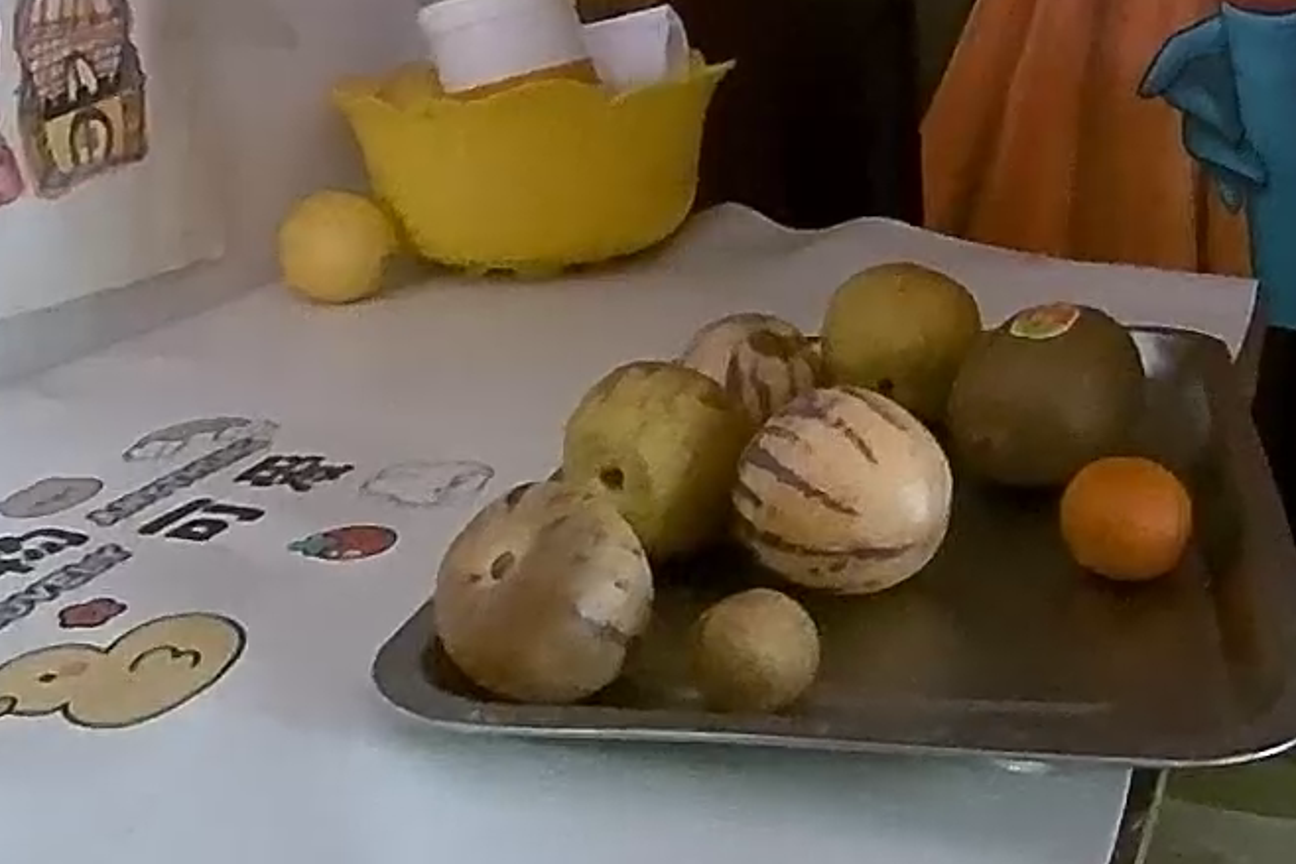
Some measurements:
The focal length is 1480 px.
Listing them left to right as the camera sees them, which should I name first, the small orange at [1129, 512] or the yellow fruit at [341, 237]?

the yellow fruit

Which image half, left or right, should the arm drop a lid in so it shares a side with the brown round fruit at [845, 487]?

right

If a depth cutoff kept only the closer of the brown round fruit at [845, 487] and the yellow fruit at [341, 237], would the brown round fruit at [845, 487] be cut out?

no

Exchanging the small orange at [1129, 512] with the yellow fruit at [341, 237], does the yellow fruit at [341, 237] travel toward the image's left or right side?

right

